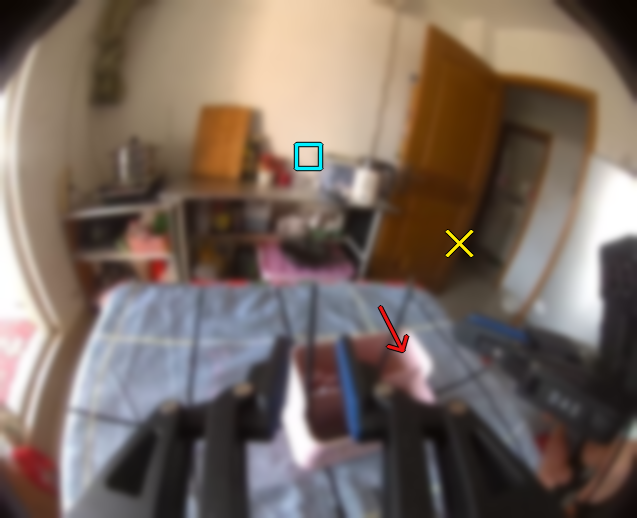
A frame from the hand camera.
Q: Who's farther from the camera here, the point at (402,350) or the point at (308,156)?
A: the point at (308,156)
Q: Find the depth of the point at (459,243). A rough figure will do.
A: 1.7 m
